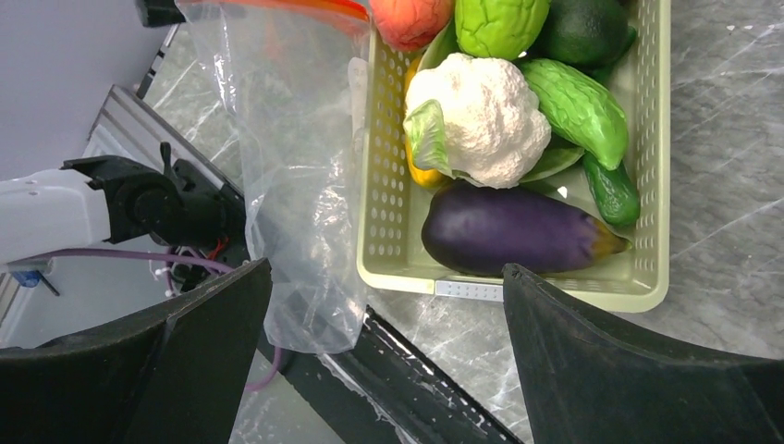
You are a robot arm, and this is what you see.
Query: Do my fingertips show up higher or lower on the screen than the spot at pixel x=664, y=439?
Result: Higher
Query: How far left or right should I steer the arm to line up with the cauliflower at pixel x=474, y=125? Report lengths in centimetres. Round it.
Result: Right by 5 cm
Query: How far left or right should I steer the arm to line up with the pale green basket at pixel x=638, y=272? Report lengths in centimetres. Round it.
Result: Right by 18 cm
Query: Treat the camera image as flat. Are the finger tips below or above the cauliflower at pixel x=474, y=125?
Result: Below
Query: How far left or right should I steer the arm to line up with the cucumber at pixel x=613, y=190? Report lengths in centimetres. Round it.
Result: Right by 16 cm
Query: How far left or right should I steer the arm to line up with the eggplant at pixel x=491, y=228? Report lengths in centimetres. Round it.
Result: Right by 7 cm
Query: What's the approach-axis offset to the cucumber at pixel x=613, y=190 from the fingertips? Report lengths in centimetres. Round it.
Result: 12 cm
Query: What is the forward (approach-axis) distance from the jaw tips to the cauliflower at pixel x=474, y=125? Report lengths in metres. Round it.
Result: 0.12 m
